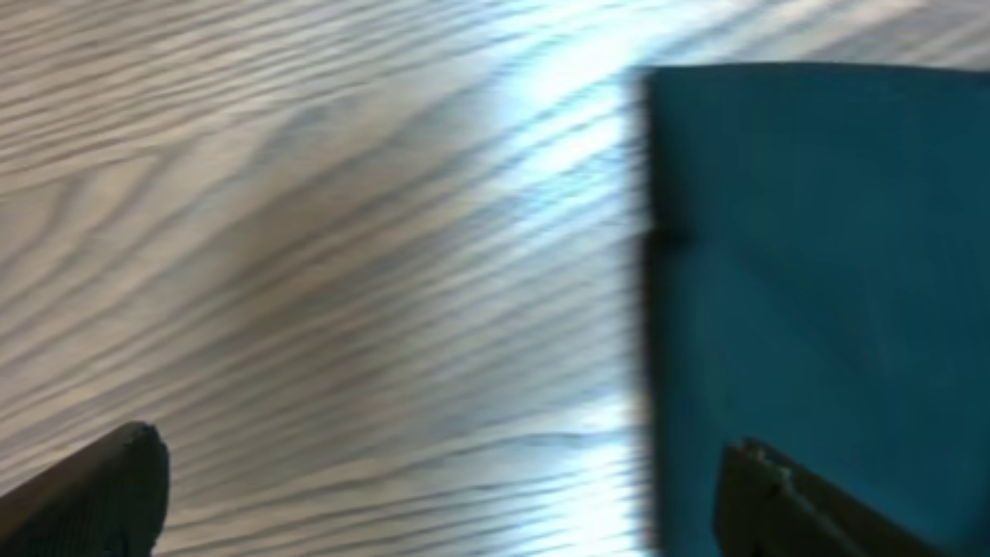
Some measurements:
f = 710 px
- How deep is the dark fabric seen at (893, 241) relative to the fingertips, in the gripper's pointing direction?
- 0.129 m
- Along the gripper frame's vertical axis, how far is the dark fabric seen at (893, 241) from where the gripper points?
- 0.035 m down
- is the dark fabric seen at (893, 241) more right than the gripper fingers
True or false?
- true
